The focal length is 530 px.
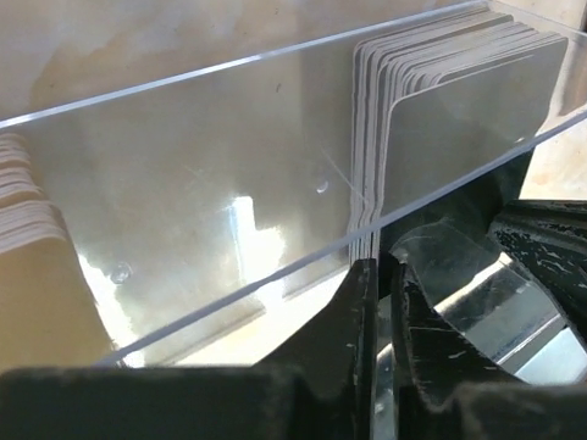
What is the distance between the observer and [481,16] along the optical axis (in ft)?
0.48

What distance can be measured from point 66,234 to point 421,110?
7.7 centimetres

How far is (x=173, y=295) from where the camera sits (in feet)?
0.51

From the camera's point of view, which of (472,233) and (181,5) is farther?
(472,233)

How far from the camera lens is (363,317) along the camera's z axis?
99mm

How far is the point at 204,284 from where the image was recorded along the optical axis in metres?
0.16

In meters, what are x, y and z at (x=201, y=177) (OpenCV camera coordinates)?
(-0.022, -0.011, 0.137)

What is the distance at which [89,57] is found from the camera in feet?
0.35

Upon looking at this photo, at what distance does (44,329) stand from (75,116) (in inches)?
1.68

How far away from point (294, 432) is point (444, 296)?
150 mm

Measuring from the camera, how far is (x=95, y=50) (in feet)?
0.35

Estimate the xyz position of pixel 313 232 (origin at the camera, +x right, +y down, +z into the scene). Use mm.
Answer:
(7, 4, 174)

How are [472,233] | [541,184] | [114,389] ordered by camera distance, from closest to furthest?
[114,389], [472,233], [541,184]

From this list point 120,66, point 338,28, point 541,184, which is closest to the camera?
point 120,66

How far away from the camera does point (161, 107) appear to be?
4.76 inches

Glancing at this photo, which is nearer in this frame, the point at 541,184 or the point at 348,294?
the point at 348,294

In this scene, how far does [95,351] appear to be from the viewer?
0.338 ft

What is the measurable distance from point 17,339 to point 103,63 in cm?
5.3

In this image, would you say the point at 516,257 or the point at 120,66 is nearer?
the point at 120,66

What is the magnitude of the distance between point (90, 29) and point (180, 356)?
103 millimetres

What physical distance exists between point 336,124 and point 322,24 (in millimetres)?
31

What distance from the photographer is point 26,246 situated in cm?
8.5

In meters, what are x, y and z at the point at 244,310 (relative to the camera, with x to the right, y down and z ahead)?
(-0.015, 0.029, 0.177)
